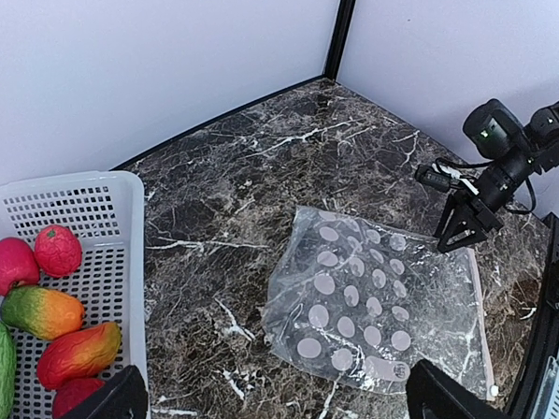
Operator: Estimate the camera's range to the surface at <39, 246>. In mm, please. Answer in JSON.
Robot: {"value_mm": 310}
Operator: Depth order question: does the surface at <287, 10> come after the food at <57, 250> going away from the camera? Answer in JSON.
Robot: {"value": true}
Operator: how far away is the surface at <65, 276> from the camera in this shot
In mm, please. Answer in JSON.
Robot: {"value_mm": 358}
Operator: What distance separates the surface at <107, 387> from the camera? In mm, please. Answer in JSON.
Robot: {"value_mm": 71}
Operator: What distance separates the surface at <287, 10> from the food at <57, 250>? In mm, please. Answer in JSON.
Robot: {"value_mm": 634}
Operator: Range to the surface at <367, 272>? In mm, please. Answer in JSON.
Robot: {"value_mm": 438}
